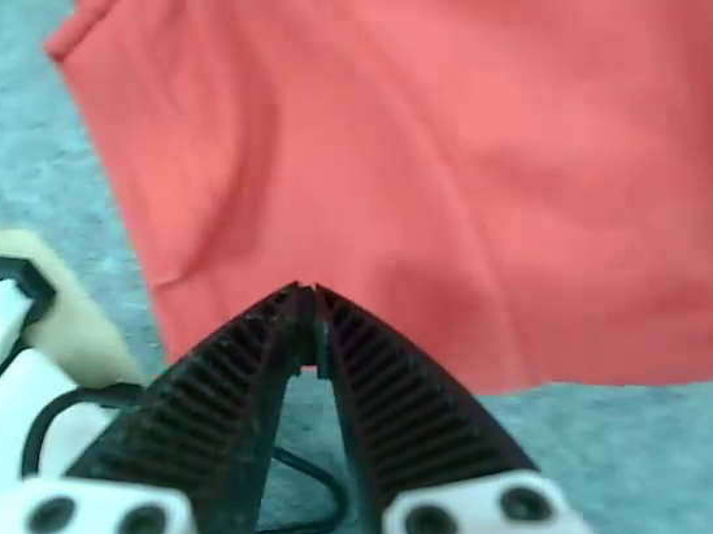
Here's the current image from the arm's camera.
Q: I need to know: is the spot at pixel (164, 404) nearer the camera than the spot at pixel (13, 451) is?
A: yes
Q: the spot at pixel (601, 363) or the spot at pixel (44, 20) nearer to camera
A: Looks like the spot at pixel (44, 20).
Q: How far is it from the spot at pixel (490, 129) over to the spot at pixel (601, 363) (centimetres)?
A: I get 8.0cm.
